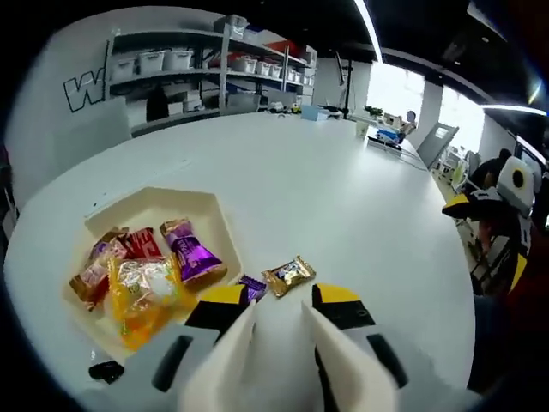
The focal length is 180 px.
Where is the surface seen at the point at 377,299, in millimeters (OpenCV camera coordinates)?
(94, 89, 138)

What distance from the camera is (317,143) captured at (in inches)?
22.24

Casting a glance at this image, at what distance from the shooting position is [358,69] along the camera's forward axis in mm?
3821

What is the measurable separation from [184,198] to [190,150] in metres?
0.300

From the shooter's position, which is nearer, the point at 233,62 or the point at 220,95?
the point at 220,95

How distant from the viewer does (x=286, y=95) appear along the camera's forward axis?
2.407 m

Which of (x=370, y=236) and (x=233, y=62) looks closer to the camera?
(x=370, y=236)

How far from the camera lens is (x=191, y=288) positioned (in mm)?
124

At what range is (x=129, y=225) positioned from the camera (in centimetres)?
17.6

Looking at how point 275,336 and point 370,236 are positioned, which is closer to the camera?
point 275,336

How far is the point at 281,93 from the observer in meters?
2.372

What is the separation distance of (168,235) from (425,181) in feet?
2.072

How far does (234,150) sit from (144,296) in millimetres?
408

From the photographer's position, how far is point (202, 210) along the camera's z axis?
0.659ft

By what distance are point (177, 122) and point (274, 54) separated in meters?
2.113

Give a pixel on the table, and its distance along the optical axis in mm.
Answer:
(343, 197), 287 mm

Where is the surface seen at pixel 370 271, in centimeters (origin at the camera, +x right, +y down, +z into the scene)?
(9.8, 6.9, 16.6)

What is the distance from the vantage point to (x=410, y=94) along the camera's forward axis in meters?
3.307
